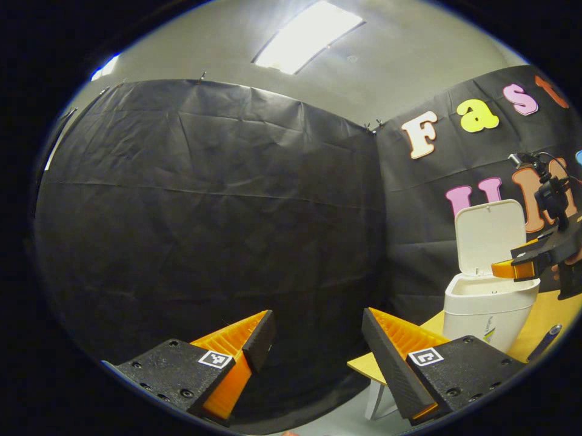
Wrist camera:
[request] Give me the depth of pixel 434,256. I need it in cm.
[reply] 75.8 centimeters
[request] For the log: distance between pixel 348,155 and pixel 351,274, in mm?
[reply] 702 millimeters
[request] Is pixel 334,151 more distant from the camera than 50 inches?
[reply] no
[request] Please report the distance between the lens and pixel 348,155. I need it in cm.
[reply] 95.7 centimeters
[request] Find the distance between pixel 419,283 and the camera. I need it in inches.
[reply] 32.5 inches
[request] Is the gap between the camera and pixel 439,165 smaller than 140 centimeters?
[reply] yes
